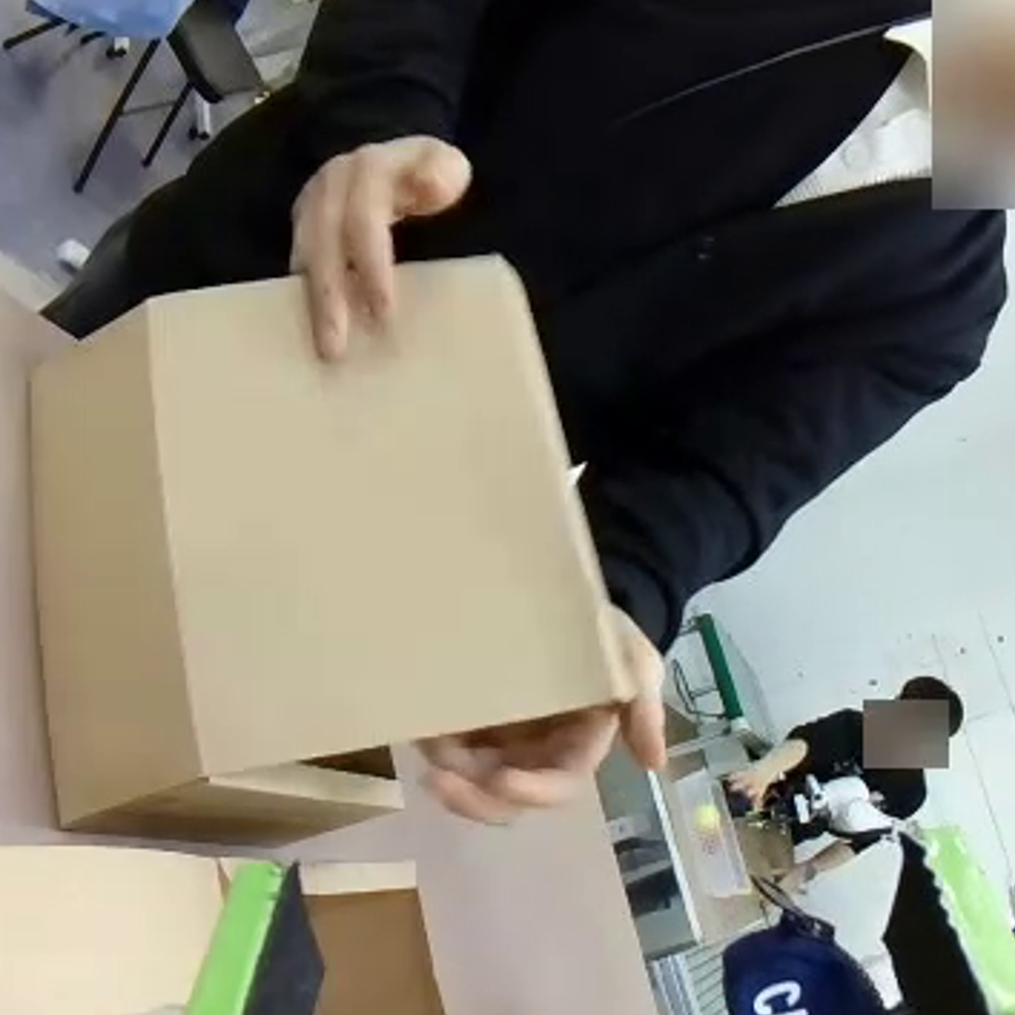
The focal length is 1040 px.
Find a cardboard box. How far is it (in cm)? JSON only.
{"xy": [302, 557], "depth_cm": 46.1}
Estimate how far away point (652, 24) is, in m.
0.589
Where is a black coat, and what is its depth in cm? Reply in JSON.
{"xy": [741, 345], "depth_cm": 69.8}
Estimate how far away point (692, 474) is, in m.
0.681
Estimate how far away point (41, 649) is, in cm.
44.8
